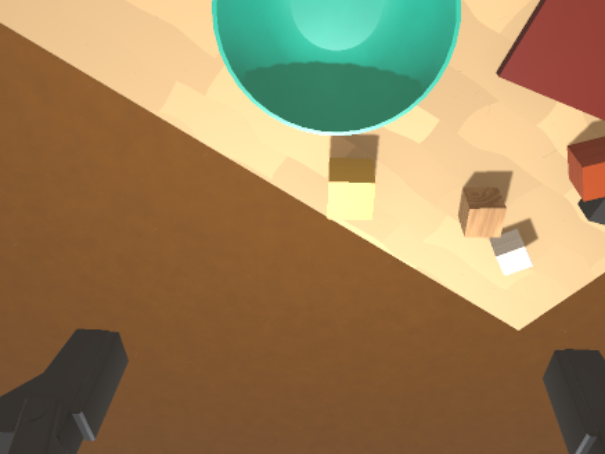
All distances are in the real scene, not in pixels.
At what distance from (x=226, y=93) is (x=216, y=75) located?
1.6cm

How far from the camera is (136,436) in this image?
7.778ft

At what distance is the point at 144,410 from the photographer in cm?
223.3

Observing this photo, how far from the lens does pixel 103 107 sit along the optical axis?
1346 millimetres

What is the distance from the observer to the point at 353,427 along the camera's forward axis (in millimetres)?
2237

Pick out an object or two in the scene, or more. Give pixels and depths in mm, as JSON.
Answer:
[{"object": "cube", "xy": [350, 188], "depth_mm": 420}, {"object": "bowl", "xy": [337, 7], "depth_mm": 364}, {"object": "tile", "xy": [598, 29], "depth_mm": 355}, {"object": "block", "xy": [482, 212], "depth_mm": 435}]

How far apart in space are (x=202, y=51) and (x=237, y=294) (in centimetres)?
141.5

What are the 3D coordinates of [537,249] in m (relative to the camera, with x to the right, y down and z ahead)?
(0.236, 0.023, 0.498)

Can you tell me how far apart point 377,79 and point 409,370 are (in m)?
1.76

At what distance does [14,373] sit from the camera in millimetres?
2108

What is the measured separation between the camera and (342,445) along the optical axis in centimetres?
233.4

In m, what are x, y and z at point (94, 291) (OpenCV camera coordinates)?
(-0.705, 0.218, 1.786)

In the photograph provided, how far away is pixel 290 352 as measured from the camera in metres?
1.94

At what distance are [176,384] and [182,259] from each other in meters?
0.69

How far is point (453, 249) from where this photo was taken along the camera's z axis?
505 mm
